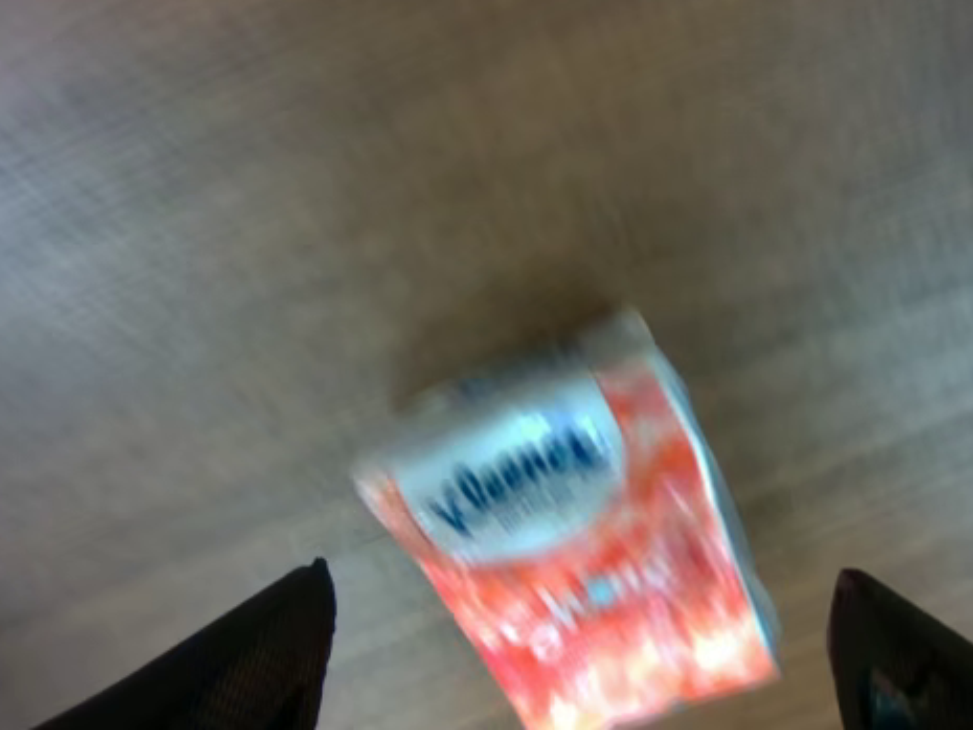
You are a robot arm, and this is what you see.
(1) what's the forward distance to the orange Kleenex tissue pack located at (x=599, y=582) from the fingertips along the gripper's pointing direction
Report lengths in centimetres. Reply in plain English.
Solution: In the pointing direction, the distance still to close between the jaws and the orange Kleenex tissue pack located at (x=599, y=582) is 1.7 centimetres.
